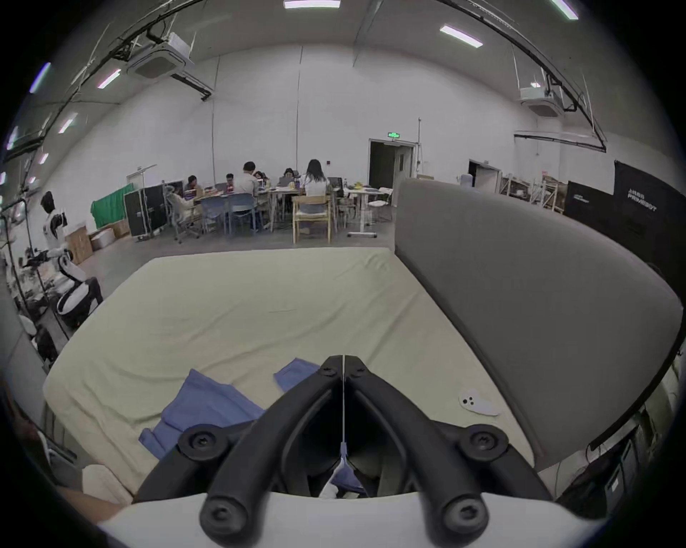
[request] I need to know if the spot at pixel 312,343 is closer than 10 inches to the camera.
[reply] no
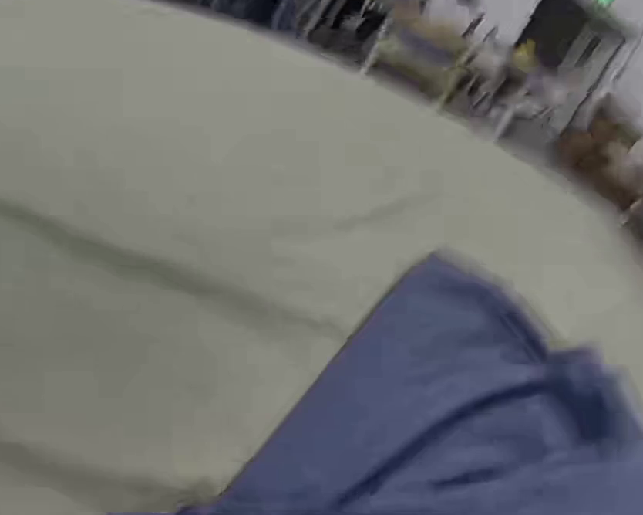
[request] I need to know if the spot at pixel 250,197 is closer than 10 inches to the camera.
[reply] no
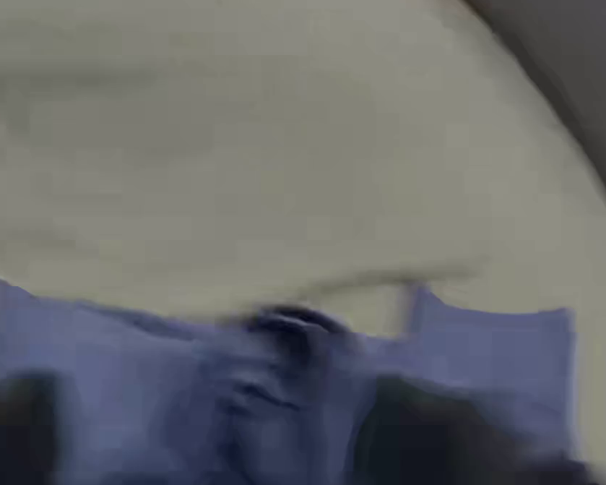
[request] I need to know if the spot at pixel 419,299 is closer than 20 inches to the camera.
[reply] yes
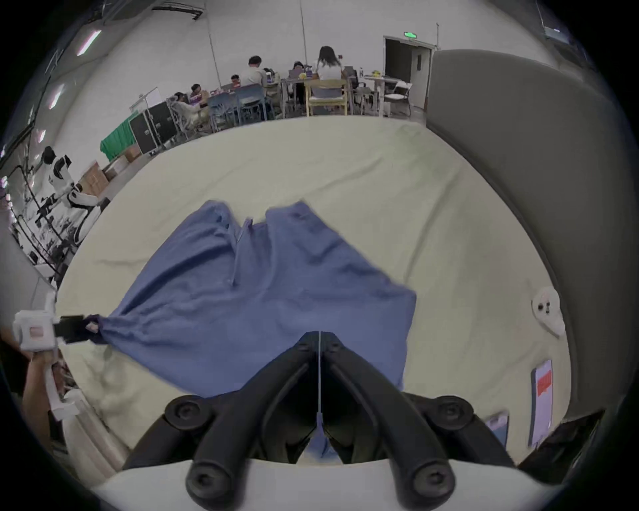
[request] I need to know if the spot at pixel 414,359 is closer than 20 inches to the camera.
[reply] yes
